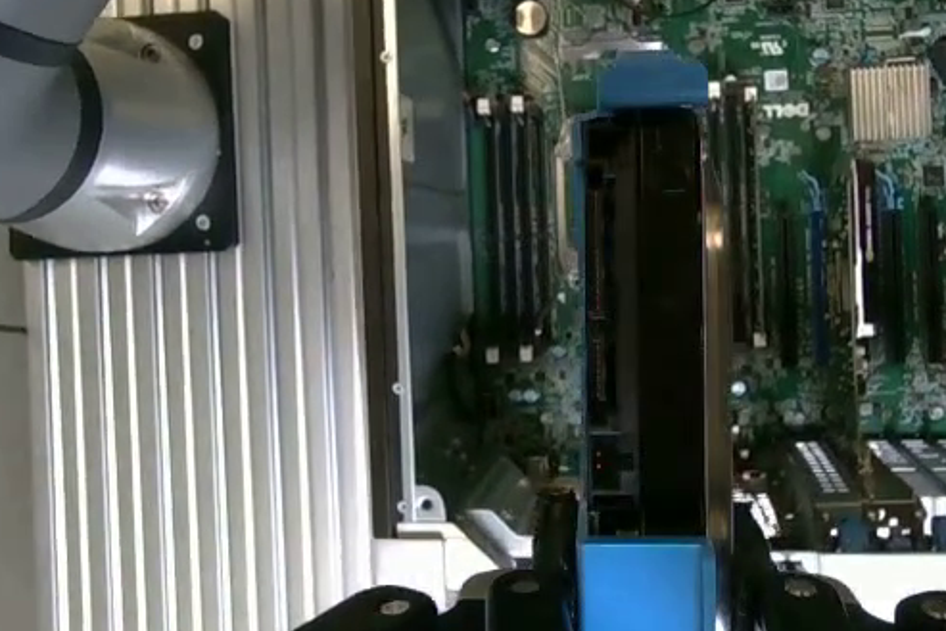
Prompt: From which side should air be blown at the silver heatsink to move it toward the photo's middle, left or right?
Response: right

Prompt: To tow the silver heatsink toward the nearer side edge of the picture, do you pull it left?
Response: no

